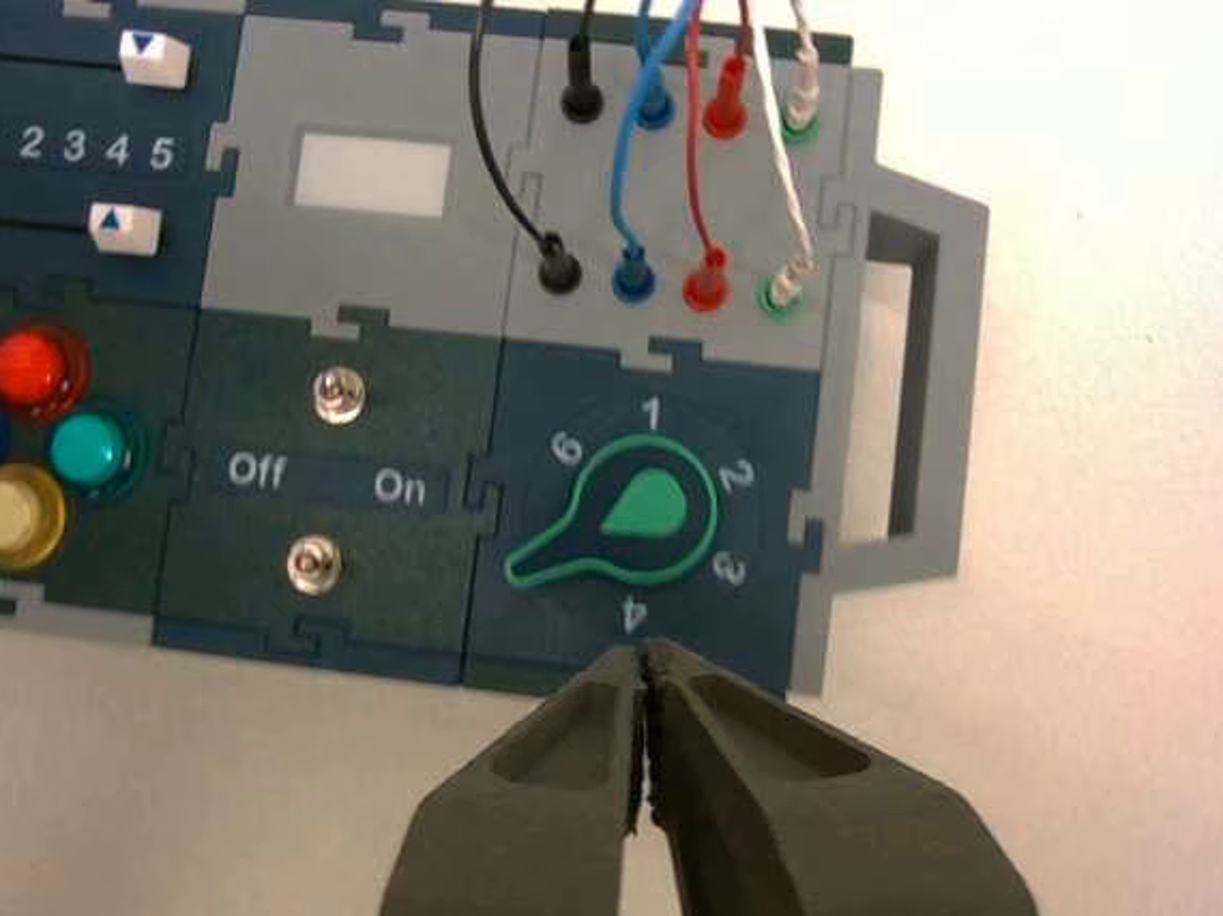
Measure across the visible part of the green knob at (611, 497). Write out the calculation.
Real size: about 3.8 cm
Endpoints: (610, 443), (613, 578)
Size in pixels = sqrt((613 - 610)^2 + (578 - 443)^2) = 135 px
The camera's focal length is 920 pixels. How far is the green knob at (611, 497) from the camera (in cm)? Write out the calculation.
Depth = focal length * real size / size in pixels = 920 * 3.8 / 135 = 25.9 cm
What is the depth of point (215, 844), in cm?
36.3
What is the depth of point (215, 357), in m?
0.288
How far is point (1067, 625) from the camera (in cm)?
35.1
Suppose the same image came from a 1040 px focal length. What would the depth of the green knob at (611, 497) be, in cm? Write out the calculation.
Depth = focal length * real size / size in pixels = 1040 * 3.8 / 135 = 29.3 cm
